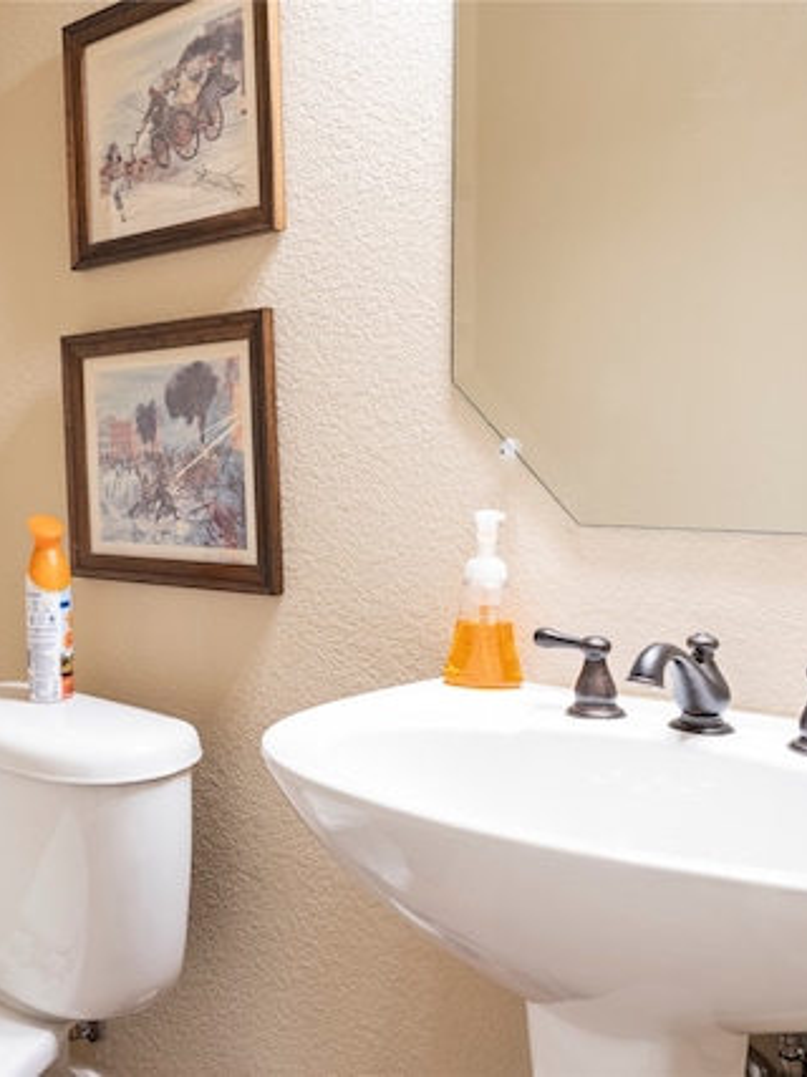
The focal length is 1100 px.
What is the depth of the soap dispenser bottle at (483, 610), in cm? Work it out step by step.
Endpoints: (483, 509), (483, 689)
True span ≈ 18.6 cm
Apparent span = 689 - 509 = 180 px
Depth = focal length * true span / apparent span = 1100 * 18.6 / 180 = 113.7 cm
